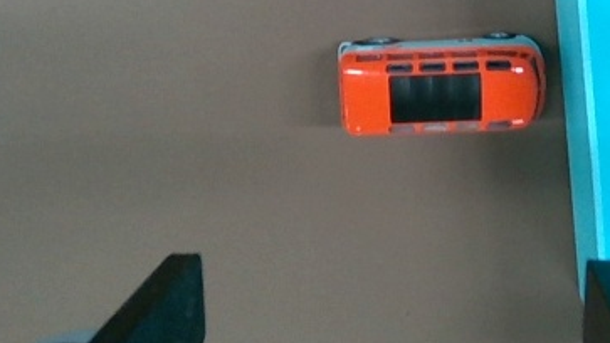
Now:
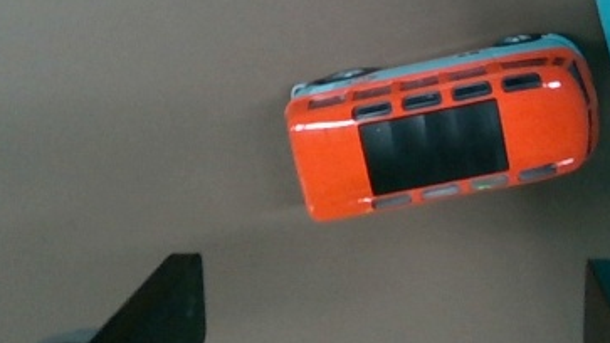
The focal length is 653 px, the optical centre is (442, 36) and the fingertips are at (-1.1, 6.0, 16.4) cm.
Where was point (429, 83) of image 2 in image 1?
[438, 56]
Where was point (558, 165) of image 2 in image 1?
[513, 122]
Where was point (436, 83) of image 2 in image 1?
[442, 57]
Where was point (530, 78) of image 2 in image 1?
[504, 63]
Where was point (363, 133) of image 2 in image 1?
[392, 82]
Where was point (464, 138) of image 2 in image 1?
[456, 95]
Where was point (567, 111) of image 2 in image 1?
[524, 89]
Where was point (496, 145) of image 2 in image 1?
[476, 103]
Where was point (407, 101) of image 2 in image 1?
[423, 65]
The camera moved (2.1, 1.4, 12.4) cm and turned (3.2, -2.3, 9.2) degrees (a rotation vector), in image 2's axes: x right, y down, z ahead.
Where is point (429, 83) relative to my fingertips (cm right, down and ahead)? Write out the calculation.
In image 1: (438, 56)
Lens distortion: small
Without the rotation = (438, 56) rotated by (-3.2, 2.3, -9.2) degrees = (470, 91)
Parallax in x = 470 - 429 = 41 px
Pixels from centre = 470 - 442 = 28 px
Depth = (focal length * move right - pixels from centre * move ahead) / parallax = (653 * 2.1 - 28 * 12.4) / 41 = (1371.3 - 347.2) / 41 = 1024.1 / 41 = 25.0 cm
Right of the camera = (x - centre x) * depth / focal length = (429 - 442) * 25.0 / 653 = -0.5 cm
Down from the camera = (y - centre y) * depth / focal length = (83 - 36) * 25.0 / 653 = 1.8 cm
Offset = (right, down, depth) - fingertips = (-0.5, 1.8, 25.0) - (-1.1, 6.0, 16.4) = (0.6, -4.2, 8.6) cm
Would closing now pinch that exact spot? no
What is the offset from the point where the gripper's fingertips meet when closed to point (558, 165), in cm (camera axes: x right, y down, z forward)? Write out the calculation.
In image 1: (513, 122)
Lens distortion: small, but the shift is too small to rely on once the turn is undone
Estimated depth ≈ 24.0 cm
Right of the camera = (x - centre x) * depth / focal length = (558 - 442) * 24.0 / 653 = 4.3 cm
Down from the camera = (y - centre y) * depth / focal length = (165 - 36) * 24.0 / 653 = 4.7 cm
Offset = (right, down, depth) - fingertips = (4.3, 4.7, 24.0) - (-1.1, 6.0, 16.4) = (5.4, -1.3, 7.6) cm
Would closing now pinch that exact spot? no
